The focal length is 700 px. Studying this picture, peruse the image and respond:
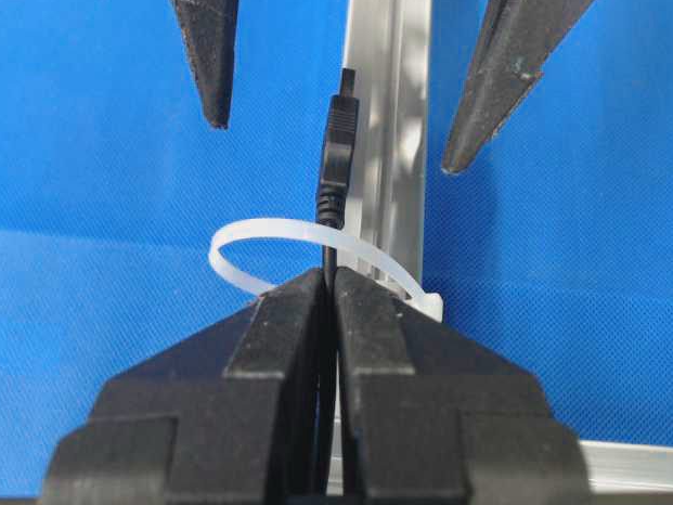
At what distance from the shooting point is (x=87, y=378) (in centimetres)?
22.6

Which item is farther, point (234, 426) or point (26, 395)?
point (26, 395)

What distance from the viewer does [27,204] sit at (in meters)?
0.254

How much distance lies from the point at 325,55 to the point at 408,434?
0.757ft

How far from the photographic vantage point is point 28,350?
9.06 inches

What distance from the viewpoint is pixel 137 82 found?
27.7 centimetres

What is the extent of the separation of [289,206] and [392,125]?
0.048 meters

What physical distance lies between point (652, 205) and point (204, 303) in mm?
162

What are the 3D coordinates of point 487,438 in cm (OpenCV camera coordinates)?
(1.5, 1.8, 7.0)

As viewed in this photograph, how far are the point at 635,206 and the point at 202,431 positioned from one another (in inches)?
8.69

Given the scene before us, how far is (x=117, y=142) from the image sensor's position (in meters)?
0.265

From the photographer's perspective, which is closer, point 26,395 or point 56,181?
point 26,395

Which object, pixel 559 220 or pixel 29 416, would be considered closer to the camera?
pixel 29 416

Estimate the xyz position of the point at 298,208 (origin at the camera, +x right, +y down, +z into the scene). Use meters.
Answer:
(-0.014, -0.016, 0.252)

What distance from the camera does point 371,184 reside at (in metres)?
0.227

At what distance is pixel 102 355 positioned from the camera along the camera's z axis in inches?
9.03

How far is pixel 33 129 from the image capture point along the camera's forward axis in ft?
0.878
